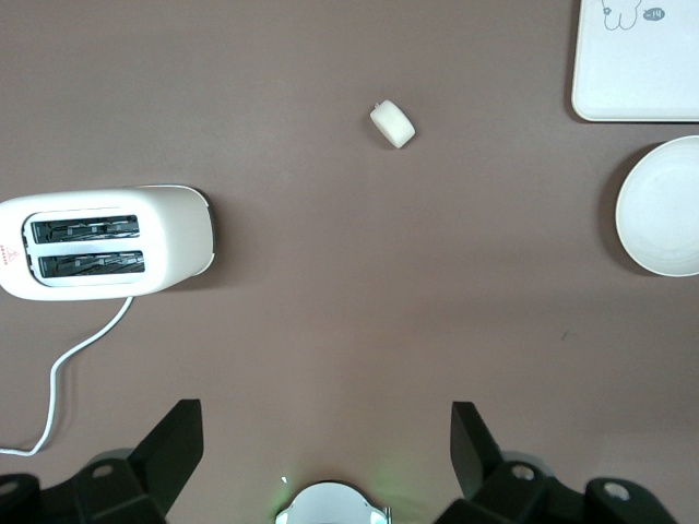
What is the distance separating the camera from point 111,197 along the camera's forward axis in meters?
0.485

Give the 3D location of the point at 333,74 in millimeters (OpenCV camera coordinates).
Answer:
(-27, -273, 599)

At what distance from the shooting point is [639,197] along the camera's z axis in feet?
2.010

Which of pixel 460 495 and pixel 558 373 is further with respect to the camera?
pixel 460 495

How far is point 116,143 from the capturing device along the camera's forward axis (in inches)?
24.55

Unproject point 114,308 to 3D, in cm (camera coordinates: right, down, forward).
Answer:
(-38.1, 6.7, 67.1)

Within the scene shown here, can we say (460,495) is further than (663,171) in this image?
Yes

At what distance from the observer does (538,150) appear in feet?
2.001

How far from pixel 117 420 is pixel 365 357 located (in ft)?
1.425

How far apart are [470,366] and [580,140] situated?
1.232 feet

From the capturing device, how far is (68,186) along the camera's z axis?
2.090 feet

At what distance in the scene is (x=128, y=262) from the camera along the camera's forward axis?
1.711 ft

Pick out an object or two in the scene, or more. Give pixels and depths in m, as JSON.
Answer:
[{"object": "small pale bun", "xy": [391, 122], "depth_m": 0.570}, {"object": "cream toaster", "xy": [104, 242], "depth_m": 0.503}, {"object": "round cream plate", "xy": [661, 207], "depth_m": 0.616}]

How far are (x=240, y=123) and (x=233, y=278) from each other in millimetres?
232

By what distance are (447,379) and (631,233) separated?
352 millimetres

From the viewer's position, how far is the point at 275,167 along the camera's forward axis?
0.624 meters

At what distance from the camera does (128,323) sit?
26.60 inches

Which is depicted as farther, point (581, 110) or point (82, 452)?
point (82, 452)
